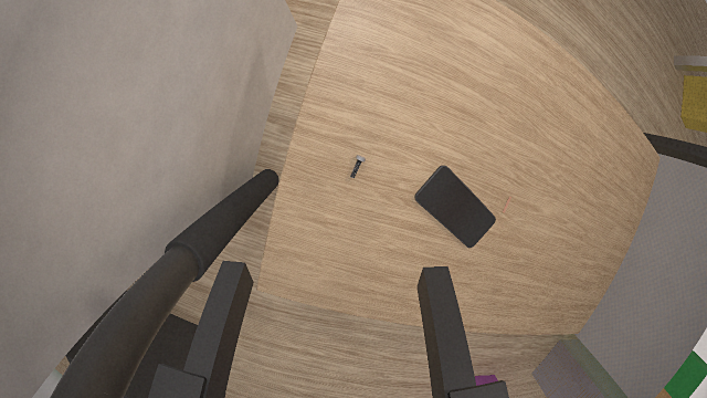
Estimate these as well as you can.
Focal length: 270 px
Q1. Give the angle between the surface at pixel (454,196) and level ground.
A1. 0°

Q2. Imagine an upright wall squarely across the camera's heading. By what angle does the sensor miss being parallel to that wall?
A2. 73°

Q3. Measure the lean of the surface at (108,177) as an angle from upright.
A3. 0°

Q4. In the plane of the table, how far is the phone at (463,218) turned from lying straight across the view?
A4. 40°

